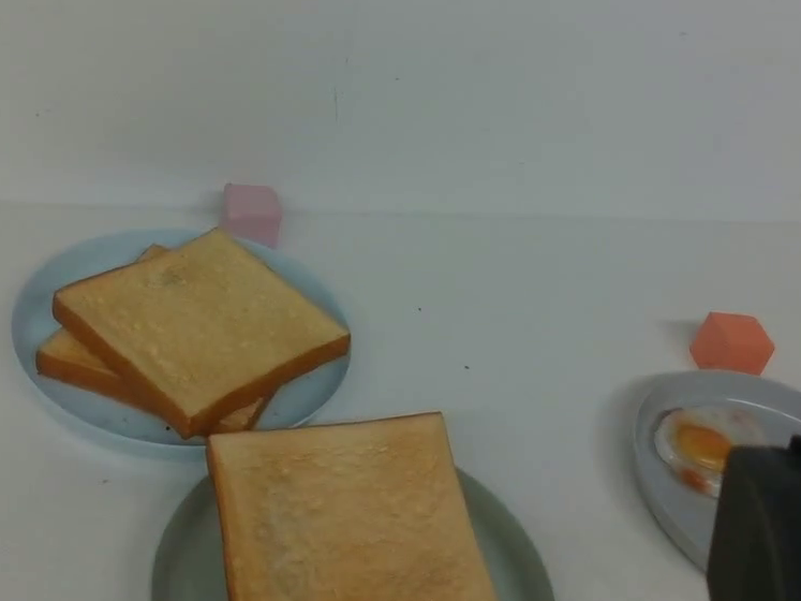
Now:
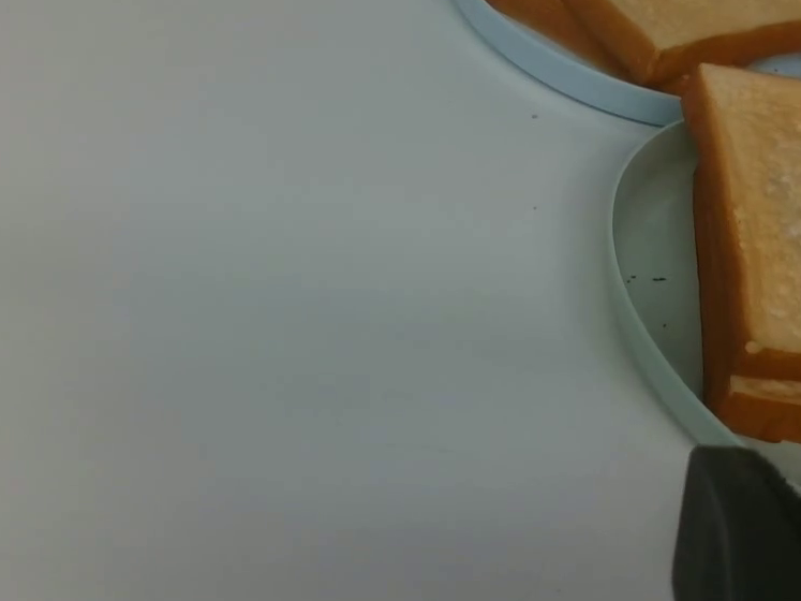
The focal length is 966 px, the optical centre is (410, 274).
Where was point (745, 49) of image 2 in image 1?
[265, 388]
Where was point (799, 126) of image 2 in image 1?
[283, 471]
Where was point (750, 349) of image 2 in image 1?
out of view
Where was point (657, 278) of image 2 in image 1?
out of view
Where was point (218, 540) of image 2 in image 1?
out of view
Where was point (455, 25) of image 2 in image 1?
[39, 405]
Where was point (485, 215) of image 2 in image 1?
[64, 588]
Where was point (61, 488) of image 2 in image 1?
out of view
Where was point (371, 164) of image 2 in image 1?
out of view
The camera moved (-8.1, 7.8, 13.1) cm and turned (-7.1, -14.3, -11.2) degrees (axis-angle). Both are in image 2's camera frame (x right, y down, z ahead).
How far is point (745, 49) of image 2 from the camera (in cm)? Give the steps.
In image 1: (265, 388)
Lens distortion: small
With the camera's turn undone = (265, 388) rotated by (7.1, 14.3, 11.2) degrees = (499, 261)
Shift in x = 499 - 745 = -246 px
Pixels from centre = 499 - 410 = 89 px
Depth = (focal length * move right - pixels from centre * move ahead) / shift = (966 * (-8.1) - 89 * 13.1) / (-246) = (-7824.6 - 1165.9) / (-246) = -8990.5 / (-246) = 36.5 cm
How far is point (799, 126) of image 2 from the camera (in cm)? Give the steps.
In image 1: (283, 471)
Lens distortion: small
With the camera's turn undone = (283, 471) rotated by (7.1, 14.3, 11.2) degrees = (501, 344)
Shift in x = 501 - 799 = -298 px
Pixels from centre = 501 - 410 = 91 px
Depth = (focal length * move right - pixels from centre * move ahead) / shift = (966 * (-8.1) - 91 * 13.1) / (-298) = (-7824.6 - 1192.1) / (-298) = -9016.7 / (-298) = 30.3 cm
